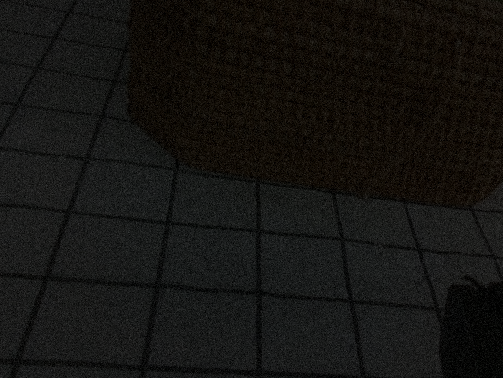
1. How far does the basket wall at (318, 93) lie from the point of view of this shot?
approx. 24.7 centimeters
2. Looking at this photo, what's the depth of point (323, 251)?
approx. 26.2 centimeters
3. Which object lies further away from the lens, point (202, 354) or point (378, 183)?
point (378, 183)
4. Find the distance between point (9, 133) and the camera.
approx. 28.1 centimeters
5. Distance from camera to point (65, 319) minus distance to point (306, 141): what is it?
approx. -5.9 centimeters
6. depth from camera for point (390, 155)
approx. 27.6 centimeters
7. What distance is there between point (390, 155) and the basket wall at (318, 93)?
approx. 6.1 centimeters
